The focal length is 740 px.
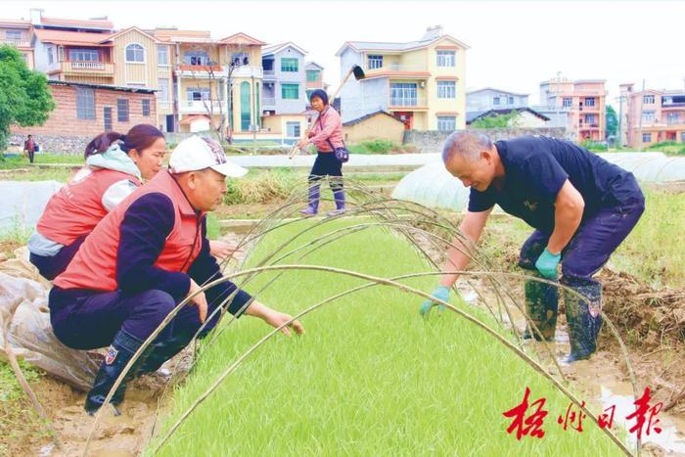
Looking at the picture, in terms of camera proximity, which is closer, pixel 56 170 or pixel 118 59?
pixel 56 170

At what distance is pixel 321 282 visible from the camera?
15.4 feet

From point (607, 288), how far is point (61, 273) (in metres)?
3.09

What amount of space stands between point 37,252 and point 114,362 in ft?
2.70

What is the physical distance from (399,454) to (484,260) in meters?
1.52

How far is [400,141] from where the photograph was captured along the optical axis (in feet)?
115

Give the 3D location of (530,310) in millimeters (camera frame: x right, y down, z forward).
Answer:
(1061, 463, 4141)

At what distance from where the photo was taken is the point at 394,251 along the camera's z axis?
19.8 feet

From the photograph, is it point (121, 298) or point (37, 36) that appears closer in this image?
point (121, 298)

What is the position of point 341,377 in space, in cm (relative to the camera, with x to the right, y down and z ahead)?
(-1, 54, 269)

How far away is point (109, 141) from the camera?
11.5ft

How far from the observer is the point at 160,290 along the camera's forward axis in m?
2.94

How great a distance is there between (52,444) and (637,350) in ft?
9.39

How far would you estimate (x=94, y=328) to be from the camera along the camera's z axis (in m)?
2.95

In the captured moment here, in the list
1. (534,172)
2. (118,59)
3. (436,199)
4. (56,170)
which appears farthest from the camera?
(118,59)

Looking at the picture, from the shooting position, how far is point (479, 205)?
3.70 metres

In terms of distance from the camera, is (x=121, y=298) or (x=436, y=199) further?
(x=436, y=199)

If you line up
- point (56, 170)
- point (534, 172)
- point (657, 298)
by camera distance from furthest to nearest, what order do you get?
point (56, 170) > point (657, 298) > point (534, 172)

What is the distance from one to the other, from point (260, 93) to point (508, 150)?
3951 centimetres

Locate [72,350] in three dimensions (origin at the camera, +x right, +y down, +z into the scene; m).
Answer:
(-1.25, 0.57, 3.40)

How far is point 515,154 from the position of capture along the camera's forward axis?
3.31 meters

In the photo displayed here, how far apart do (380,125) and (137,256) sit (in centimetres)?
3280

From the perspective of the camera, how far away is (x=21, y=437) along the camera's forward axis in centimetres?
266
